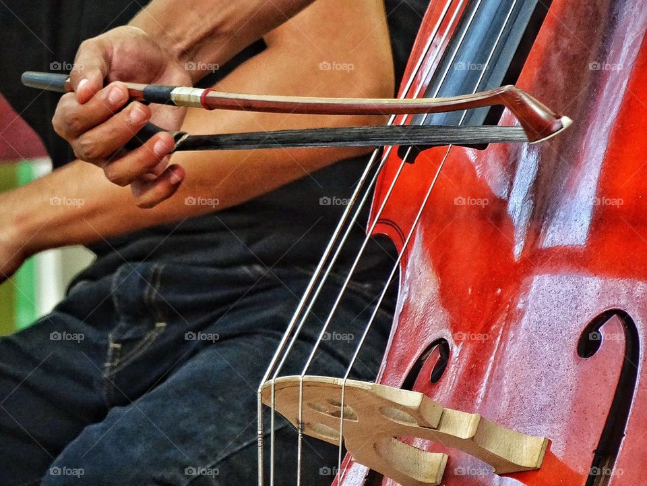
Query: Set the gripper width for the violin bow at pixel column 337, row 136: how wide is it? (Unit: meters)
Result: 0.05 m
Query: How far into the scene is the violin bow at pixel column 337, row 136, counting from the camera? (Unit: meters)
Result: 1.31 m
